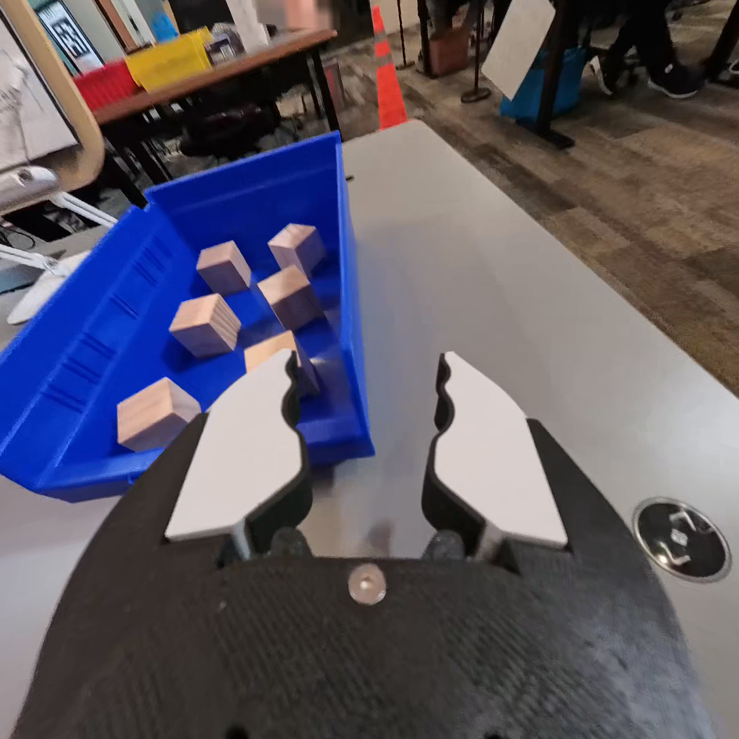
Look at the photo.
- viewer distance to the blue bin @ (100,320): 24 cm.
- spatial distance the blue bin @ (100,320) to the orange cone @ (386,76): 297 cm.
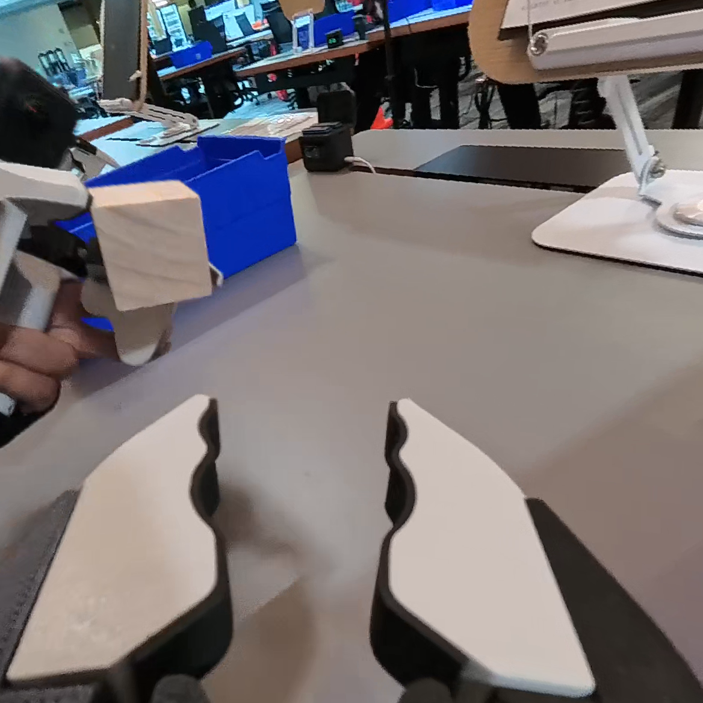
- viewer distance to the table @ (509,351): 33 cm.
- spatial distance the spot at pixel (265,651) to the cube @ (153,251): 17 cm.
